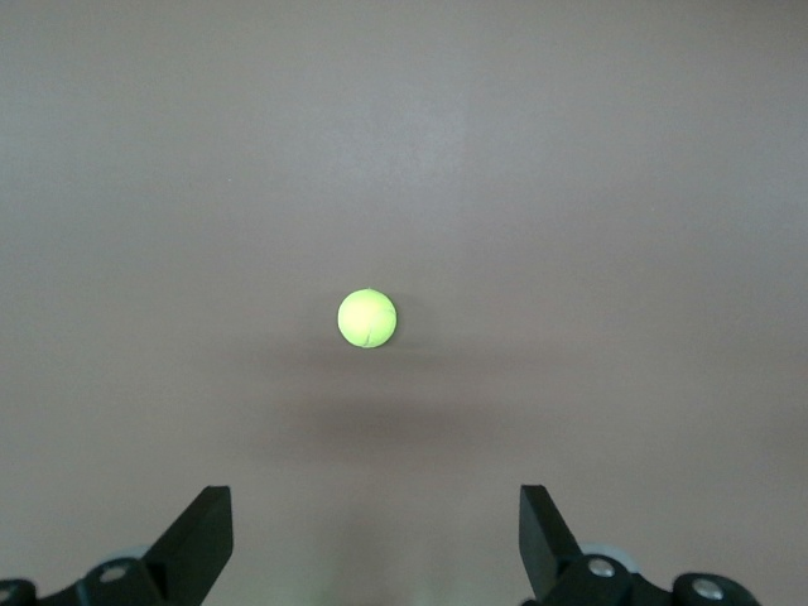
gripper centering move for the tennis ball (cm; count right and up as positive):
[-3.5, 2.2]
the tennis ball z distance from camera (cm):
53.0
